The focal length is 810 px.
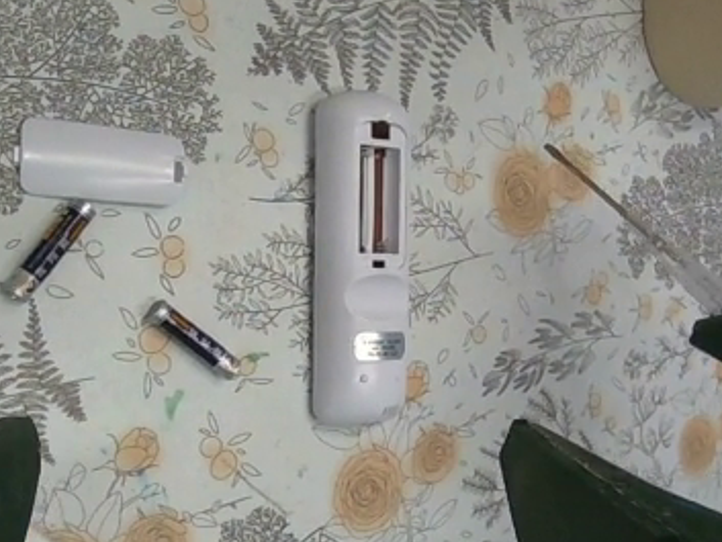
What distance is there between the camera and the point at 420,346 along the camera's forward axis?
386 mm

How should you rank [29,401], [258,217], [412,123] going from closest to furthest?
[29,401]
[258,217]
[412,123]

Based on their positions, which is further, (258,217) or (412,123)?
(412,123)

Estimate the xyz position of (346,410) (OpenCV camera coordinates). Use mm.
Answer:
(-6, 59, 336)

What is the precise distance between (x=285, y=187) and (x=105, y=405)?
0.388ft

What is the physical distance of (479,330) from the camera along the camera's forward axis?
409 millimetres

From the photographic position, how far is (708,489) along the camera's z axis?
0.528 meters

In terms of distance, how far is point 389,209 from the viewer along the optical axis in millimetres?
348

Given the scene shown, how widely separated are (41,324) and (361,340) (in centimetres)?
12.9

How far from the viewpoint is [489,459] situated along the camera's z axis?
413mm

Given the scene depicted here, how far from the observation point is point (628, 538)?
0.100 meters

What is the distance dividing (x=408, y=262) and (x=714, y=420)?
0.288 metres

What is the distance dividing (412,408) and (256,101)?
158 millimetres

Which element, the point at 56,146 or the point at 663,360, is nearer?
the point at 56,146

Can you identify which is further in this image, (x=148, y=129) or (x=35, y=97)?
(x=148, y=129)

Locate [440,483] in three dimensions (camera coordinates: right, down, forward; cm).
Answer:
(3.9, 10.5, 39.2)

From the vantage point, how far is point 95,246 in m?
0.293

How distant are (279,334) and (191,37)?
12.4cm

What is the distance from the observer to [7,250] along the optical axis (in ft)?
0.897

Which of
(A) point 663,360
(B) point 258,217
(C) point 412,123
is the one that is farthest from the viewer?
(A) point 663,360

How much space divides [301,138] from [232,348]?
0.095 m

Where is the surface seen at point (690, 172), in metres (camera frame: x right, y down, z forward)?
(0.198, -0.058, 0.515)

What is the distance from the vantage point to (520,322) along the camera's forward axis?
42.6 cm
